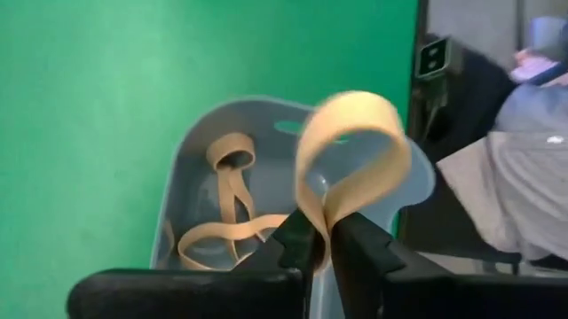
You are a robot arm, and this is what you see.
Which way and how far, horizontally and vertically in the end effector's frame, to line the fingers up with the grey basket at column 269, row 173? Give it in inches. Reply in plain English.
It's 1.1 inches to the left and 2.0 inches down.

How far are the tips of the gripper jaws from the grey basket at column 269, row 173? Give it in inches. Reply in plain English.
It's 6.9 inches.

